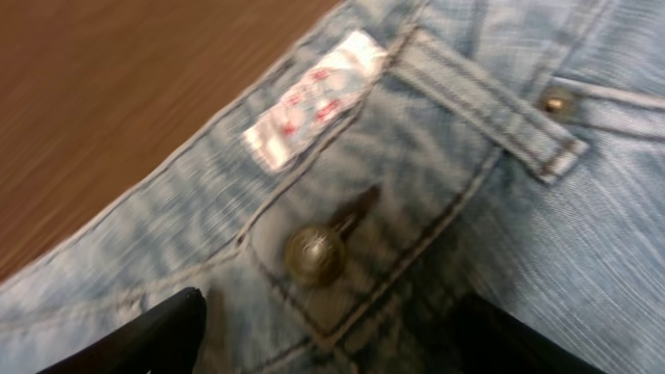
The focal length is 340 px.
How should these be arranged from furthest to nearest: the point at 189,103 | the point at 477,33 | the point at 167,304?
the point at 189,103
the point at 477,33
the point at 167,304

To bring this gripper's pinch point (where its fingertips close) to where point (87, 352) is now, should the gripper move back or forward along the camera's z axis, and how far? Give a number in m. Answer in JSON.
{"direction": "back", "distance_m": 0.037}

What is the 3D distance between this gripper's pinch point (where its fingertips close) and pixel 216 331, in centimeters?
4.7

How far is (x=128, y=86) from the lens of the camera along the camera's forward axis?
133 millimetres

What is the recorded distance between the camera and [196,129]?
125mm

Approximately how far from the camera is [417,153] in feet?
0.35

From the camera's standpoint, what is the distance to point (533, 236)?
0.10 metres

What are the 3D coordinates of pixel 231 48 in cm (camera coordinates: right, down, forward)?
(-3.8, -5.2, 12.5)

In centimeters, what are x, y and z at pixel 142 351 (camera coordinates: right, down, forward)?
(-3.8, 3.2, 6.6)

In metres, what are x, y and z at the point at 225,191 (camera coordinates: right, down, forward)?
(-0.039, 0.001, 0.121)

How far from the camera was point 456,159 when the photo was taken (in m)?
0.10

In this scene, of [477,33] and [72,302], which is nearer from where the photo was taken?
[477,33]

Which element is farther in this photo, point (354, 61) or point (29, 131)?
point (29, 131)

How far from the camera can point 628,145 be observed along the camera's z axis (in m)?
0.10

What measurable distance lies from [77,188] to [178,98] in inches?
2.24

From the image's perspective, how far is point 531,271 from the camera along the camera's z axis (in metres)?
0.10

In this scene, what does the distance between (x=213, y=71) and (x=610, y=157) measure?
5.22 inches

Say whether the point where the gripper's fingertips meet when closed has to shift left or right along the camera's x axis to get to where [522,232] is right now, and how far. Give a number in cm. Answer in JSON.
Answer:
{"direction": "right", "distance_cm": 5.6}

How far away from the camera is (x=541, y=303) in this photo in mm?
97

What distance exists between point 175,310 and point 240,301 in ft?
0.12

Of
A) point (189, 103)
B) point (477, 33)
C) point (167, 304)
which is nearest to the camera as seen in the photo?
point (167, 304)

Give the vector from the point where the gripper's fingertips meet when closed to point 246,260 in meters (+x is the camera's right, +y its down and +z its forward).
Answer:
(-0.029, -0.009, 0.021)

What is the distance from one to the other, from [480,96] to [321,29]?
5.8 centimetres

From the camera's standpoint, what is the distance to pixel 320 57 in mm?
117

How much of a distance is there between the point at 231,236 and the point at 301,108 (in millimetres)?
51

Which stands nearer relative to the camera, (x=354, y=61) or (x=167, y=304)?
(x=167, y=304)

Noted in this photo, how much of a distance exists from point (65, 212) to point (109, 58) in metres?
0.07
